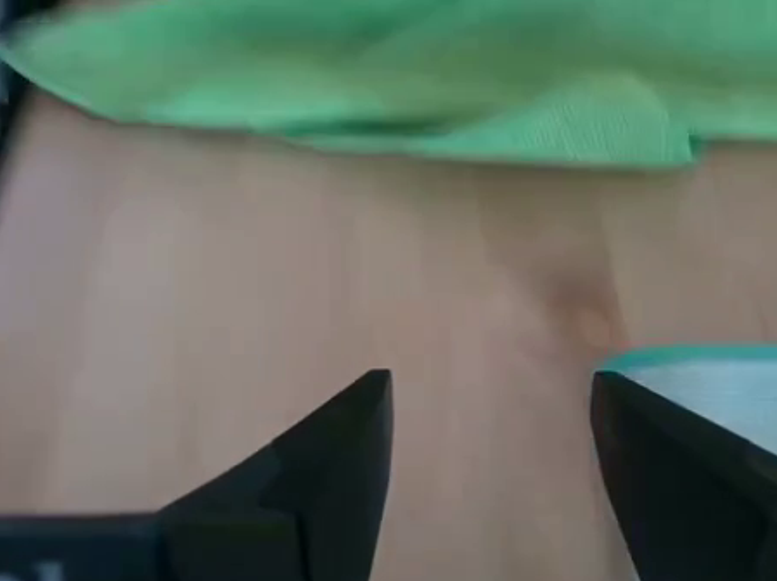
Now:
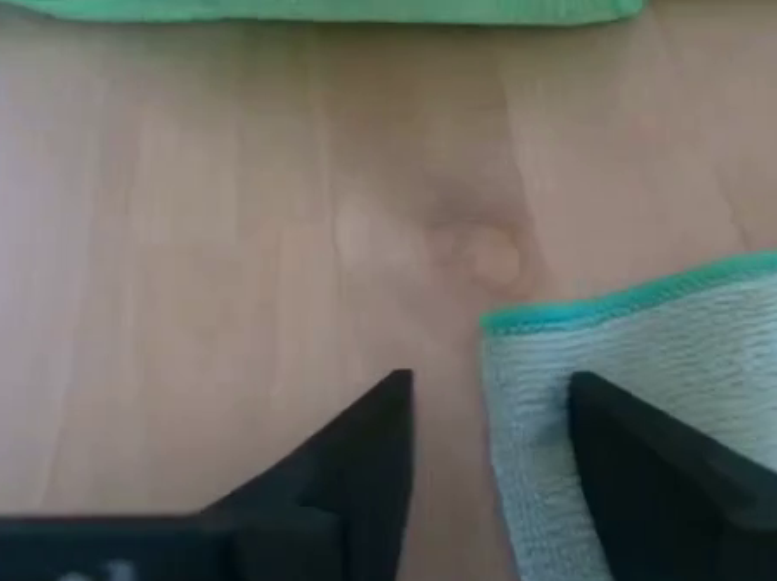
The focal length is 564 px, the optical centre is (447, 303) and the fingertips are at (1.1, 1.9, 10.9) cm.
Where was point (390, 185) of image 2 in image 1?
[524, 274]
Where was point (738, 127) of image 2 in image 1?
[762, 246]
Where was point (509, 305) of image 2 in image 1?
[603, 361]
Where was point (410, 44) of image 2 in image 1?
[539, 175]
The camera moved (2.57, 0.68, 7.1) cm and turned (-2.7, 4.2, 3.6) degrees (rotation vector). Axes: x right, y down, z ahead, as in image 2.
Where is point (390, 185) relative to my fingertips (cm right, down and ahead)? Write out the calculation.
Match in image 1: (524, 274)
Lens distortion: small
Without the rotation = (524, 274) rotated by (2.7, -4.2, -3.6) degrees = (480, 244)
Parallax in x = 480 - 390 = 90 px
Pixels from centre = 480 - 447 = 33 px
Depth = (focal length * move right - pixels from centre * move ahead) / parallax = (564 * 2.57 - 33 * 7.1) / 90 = (1449.48 - 234.3) / 90 = 1215.18 / 90 = 13.5 cm
Right of the camera = (x - centre x) * depth / focal length = (390 - 447) * 13.5 / 564 = -1.4 cm
Down from the camera = (y - centre y) * depth / focal length = (185 - 303) * 13.5 / 564 = -2.8 cm
From the fingertips = (right, down, depth) - fingertips = (-1.4, -2.8, 13.5) - (1.1, 1.9, 10.9) = (-2.5, -4.7, 2.6) cm
Would the fingertips close on that exact spot? no
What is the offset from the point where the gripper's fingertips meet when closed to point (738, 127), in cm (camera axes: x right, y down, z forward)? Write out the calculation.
Match in image 1: (762, 246)
Lens distortion: small
Without the rotation = (762, 246) rotated by (2.7, -4.2, -3.6) degrees = (707, 204)
Parallax in y = 204 - 127 = 77 px
Pixels from centre = 204 - 303 = -99 px
Depth = (focal length * move down - pixels from centre * move ahead) / parallax = (564 * 0.68 - (-99) * 7.1) / 77 = (383.52 - (-702.9)) / 77 = 1086.42 / 77 = 14.1 cm
Right of the camera = (x - centre x) * depth / focal length = (738 - 447) * 14.1 / 564 = 7.3 cm
Down from the camera = (y - centre y) * depth / focal length = (127 - 303) * 14.1 / 564 = -4.4 cm
From the fingertips = (right, down, depth) - fingertips = (7.3, -4.4, 14.1) - (1.1, 1.9, 10.9) = (6.2, -6.3, 3.2) cm
Would the fingertips close on that exact spot? no
